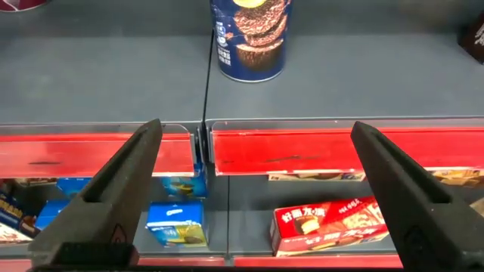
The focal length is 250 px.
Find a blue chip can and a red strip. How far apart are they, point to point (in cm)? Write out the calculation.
Blue chip can: pixel (252, 34), depth ≈ 21.0 cm
Red strip: pixel (318, 147), depth ≈ 21.1 cm
Gap in the image plane ≈ 11.2 cm
Depth gap = 21.1 - 21.0 = 0.1 cm
Distance = √(gap in the image plane² + depth gap²) = √(11.2² + 0.1²) = 11.2 cm
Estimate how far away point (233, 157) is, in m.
0.21
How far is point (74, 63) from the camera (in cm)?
26.6
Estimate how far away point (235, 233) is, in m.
0.56
